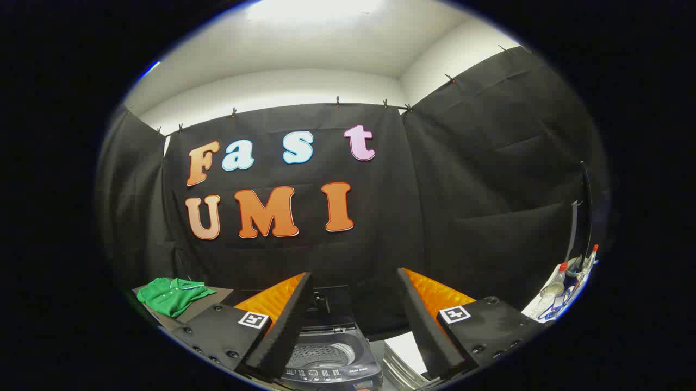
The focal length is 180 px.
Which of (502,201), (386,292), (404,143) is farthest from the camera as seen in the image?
(404,143)

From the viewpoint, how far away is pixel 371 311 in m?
1.038

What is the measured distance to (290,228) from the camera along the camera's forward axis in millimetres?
1029

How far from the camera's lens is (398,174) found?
4.111 feet

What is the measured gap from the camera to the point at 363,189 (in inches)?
46.12

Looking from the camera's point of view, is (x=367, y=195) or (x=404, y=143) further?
(x=404, y=143)

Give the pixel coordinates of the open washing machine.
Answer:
[326, 355]

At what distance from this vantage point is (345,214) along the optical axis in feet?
3.652

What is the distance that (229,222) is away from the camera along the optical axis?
3.124 ft

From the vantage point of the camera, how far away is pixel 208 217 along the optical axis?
0.921 m

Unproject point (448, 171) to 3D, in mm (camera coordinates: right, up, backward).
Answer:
(639, 240, -1052)

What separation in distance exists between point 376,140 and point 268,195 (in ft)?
2.958

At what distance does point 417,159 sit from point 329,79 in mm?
1504

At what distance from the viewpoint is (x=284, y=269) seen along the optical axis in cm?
98.7

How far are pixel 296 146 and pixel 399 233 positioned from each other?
99.2cm

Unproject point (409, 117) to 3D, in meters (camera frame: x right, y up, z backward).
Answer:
(0.519, 0.899, -1.397)

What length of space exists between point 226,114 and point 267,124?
542 millimetres

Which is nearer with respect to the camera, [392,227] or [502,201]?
[502,201]
